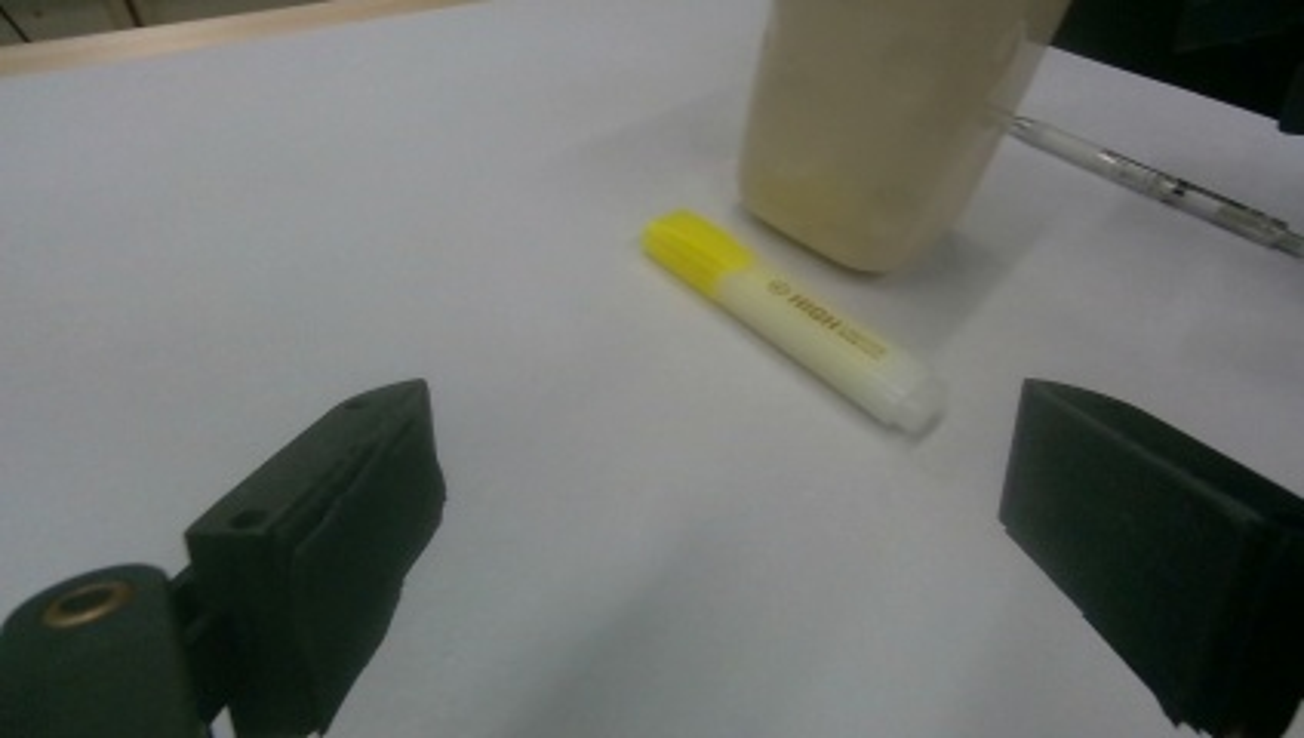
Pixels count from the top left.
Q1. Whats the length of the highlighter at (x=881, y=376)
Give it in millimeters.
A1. 121

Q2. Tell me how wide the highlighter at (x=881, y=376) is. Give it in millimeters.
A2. 21

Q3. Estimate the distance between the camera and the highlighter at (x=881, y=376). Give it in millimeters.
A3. 204

